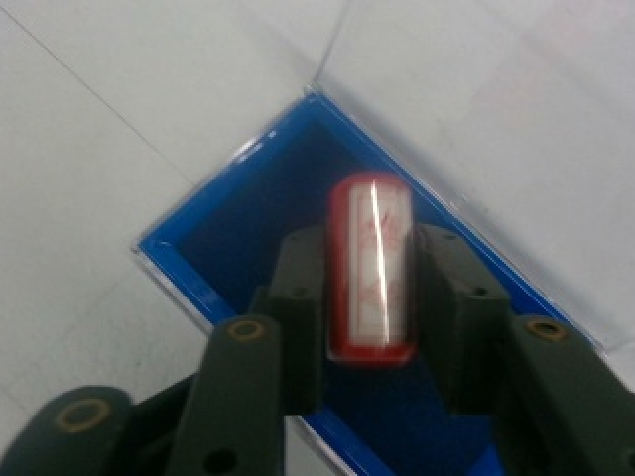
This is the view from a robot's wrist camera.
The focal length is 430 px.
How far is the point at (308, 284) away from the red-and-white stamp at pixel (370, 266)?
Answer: 1.9 cm
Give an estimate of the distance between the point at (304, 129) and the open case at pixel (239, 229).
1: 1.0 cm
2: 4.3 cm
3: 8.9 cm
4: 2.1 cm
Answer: 2
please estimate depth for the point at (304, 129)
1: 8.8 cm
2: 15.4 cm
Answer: 2
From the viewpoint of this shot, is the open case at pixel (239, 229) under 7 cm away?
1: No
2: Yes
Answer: 1
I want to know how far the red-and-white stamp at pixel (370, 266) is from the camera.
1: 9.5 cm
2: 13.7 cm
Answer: 1
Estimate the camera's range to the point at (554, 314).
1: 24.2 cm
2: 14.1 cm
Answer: 2
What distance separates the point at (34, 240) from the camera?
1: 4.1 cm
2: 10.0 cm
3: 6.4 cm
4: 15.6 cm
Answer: 4
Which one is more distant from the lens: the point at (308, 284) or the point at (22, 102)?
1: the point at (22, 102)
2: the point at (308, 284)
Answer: 1
